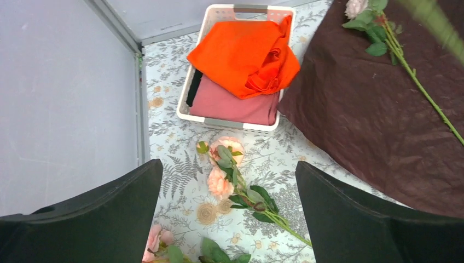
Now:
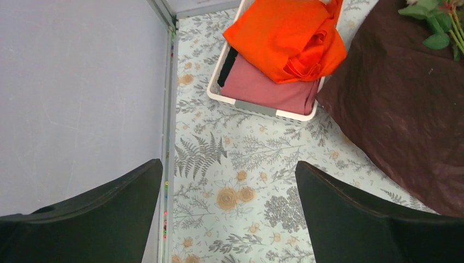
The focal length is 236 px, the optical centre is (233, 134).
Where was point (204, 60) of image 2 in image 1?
[172, 83]
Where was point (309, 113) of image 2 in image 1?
[274, 123]
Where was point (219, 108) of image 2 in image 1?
[190, 127]
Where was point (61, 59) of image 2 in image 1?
[27, 96]
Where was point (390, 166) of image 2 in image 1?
[351, 163]
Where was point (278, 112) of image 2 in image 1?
[245, 125]
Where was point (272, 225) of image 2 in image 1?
[252, 233]
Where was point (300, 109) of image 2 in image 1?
[265, 120]
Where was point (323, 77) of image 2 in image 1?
[281, 89]
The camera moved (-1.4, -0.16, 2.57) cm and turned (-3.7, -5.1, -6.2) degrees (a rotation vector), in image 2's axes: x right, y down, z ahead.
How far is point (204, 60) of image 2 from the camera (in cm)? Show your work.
In image 1: (172, 83)
Lens distortion: small
Without the rotation = (172, 83) rotated by (3.7, 5.1, 6.2) degrees = (200, 63)
Parallax in x = 200 - 204 = -4 px, too small to triangulate
Depth by eye ≈ 58.2 cm
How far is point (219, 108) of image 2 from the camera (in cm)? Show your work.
In image 1: (190, 127)
Lens distortion: small
Without the rotation = (190, 127) rotated by (3.7, 5.1, 6.2) degrees = (213, 108)
Parallax in x = 213 - 219 = -6 px, too small to triangulate
Depth by eye ≈ 53.8 cm
